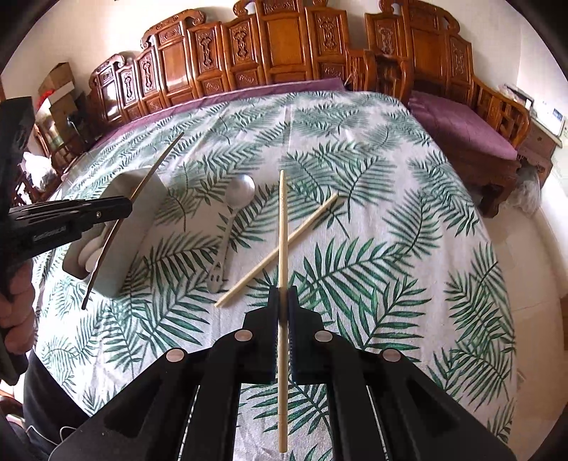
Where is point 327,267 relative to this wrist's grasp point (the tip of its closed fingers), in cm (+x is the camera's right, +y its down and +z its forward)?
(4.4, -0.8, 8.7)

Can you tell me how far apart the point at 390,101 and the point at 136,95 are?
1635mm

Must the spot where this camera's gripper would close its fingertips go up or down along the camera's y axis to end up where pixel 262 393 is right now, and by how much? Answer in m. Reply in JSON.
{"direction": "down", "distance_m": 0.095}

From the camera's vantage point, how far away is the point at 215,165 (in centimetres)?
35.0

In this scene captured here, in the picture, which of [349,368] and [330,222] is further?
[330,222]

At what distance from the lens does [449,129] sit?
546 millimetres

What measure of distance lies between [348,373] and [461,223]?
0.280 metres

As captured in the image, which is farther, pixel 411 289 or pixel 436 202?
pixel 436 202

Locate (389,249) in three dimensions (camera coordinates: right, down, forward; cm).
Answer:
(11.6, 1.1, 21.8)

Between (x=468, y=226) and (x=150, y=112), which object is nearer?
(x=468, y=226)

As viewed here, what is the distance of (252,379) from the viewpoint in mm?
67

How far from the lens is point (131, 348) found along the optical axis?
0.182 metres

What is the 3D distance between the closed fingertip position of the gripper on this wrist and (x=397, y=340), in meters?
0.121

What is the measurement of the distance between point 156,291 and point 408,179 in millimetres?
371

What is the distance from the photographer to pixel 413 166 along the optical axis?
0.293m

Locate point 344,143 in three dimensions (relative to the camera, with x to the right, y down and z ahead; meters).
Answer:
(0.107, -0.169, 0.346)

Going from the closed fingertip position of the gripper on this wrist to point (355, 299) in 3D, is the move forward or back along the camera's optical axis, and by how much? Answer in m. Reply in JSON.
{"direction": "forward", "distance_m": 0.064}

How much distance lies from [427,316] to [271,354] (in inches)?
6.91

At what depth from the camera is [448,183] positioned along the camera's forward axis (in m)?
0.265

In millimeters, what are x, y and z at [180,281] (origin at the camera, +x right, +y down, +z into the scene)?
(-117, 48, 228)

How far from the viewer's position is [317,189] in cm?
28.4

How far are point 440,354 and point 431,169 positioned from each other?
28.4 centimetres

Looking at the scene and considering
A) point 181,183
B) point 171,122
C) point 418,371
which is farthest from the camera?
point 171,122

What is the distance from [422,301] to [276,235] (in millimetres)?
174

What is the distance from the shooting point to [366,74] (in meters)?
0.503

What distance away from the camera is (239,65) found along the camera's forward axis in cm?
93.8

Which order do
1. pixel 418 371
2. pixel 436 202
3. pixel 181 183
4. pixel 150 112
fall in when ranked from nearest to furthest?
pixel 418 371
pixel 436 202
pixel 181 183
pixel 150 112
